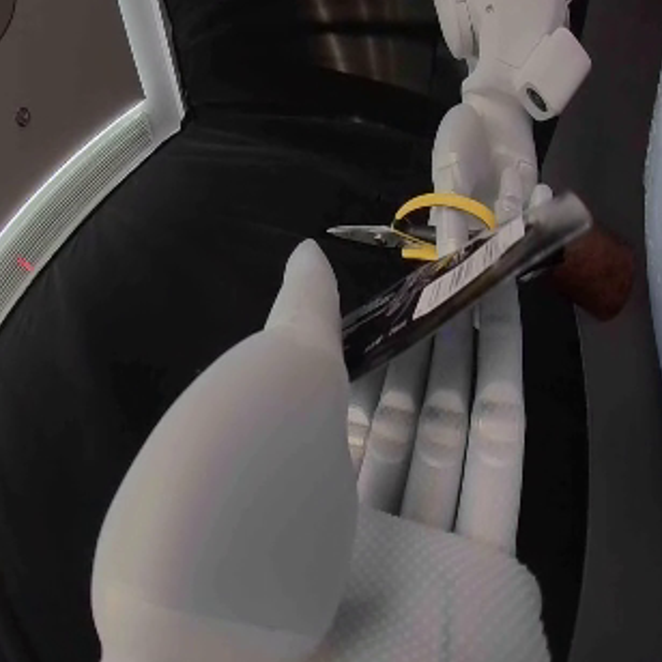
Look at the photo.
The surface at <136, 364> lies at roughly 63.2 cm from the camera.
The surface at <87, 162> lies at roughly 85.9 cm from the camera.
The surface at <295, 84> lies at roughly 116.7 cm from the camera.
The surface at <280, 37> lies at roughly 102.8 cm from the camera.
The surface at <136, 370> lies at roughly 62.4 cm from the camera.
